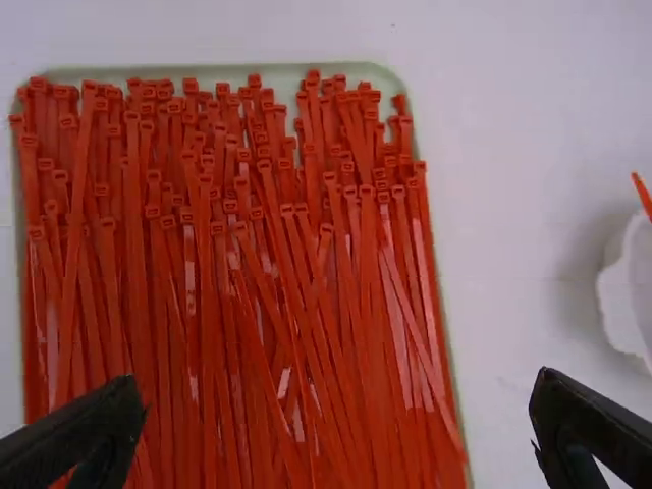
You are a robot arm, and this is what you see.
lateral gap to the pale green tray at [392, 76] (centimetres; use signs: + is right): +4.3
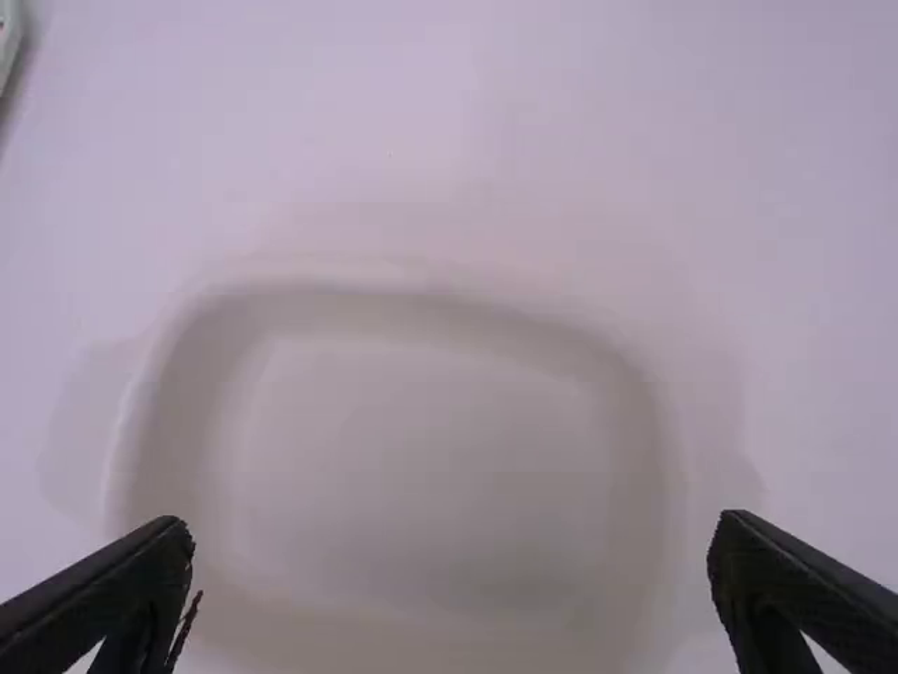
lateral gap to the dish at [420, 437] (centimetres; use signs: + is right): -1.3
